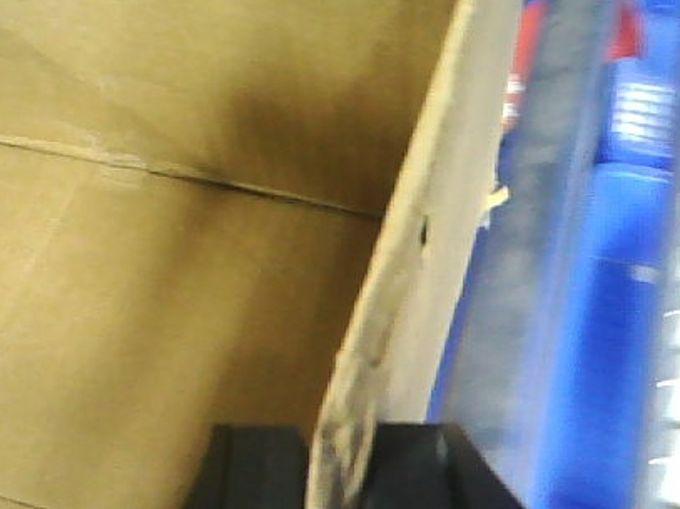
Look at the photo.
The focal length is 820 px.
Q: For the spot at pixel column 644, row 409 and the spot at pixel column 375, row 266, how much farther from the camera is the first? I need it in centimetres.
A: 25.1 cm
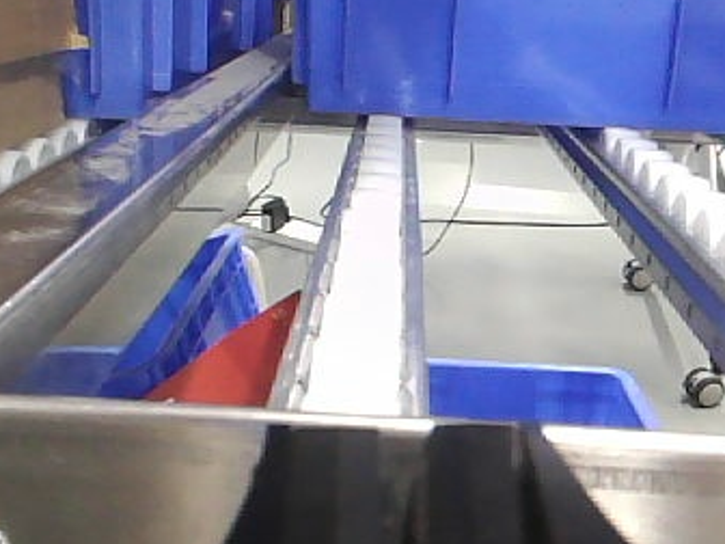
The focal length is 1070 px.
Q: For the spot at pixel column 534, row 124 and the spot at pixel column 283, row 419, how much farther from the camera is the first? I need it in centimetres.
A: 53.3 cm
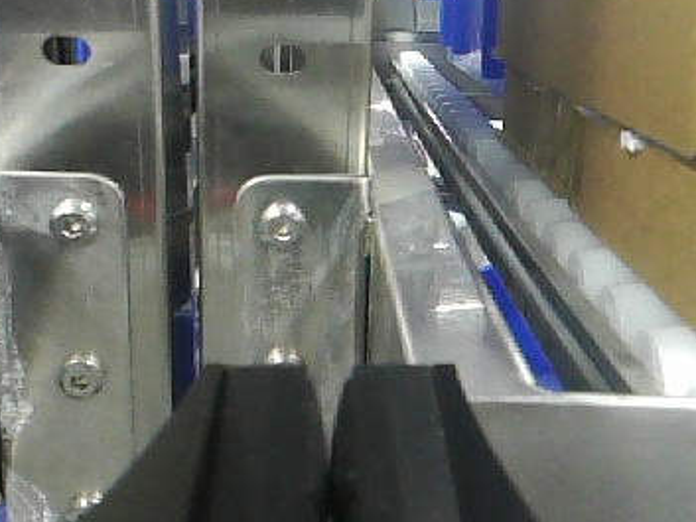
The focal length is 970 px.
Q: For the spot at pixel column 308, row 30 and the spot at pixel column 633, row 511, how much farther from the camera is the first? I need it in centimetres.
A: 8.6 cm
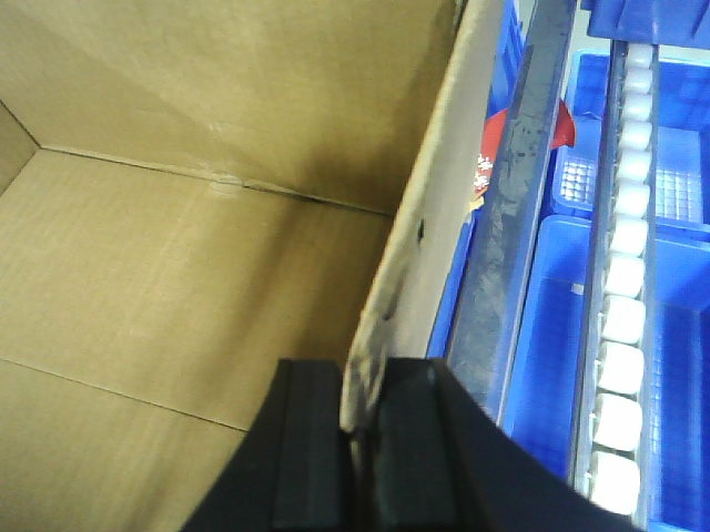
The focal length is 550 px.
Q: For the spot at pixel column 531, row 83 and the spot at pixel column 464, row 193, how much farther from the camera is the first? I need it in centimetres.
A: 25.4 cm
